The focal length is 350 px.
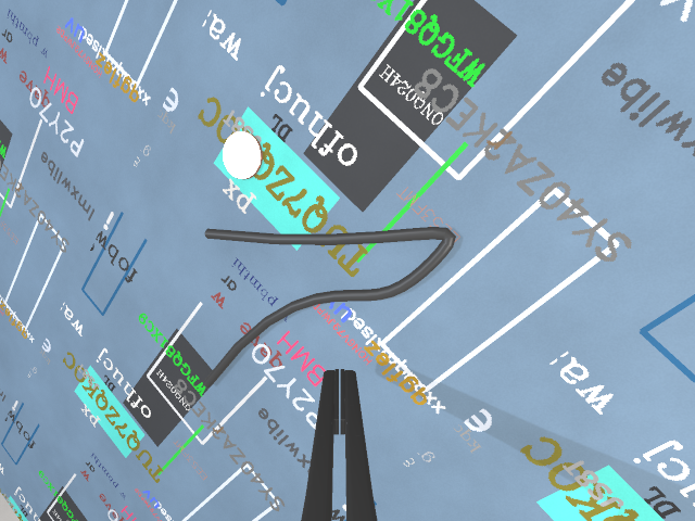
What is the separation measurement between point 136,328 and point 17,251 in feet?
0.436

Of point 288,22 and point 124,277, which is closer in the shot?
point 288,22

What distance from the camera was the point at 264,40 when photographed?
171 mm

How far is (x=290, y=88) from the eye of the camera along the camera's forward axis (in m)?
0.171

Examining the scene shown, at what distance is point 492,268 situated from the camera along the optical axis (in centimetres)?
15.1

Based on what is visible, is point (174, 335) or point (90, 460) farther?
point (90, 460)

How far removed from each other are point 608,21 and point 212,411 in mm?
280

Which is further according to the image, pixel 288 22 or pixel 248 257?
pixel 248 257

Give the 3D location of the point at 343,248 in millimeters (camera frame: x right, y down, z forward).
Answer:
(-2, -6, 175)

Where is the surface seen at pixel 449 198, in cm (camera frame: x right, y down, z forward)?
(4.5, -2.7, 15.3)

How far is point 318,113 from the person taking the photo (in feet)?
0.550

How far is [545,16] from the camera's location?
0.425 feet

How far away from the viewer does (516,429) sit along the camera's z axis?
6.29 inches

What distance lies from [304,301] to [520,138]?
12.3 centimetres

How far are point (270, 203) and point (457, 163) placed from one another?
0.096 meters

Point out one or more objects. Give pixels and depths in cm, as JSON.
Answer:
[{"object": "coin", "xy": [242, 155], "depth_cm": 18.5}]

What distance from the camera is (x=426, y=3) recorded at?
0.143 m

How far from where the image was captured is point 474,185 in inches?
5.84
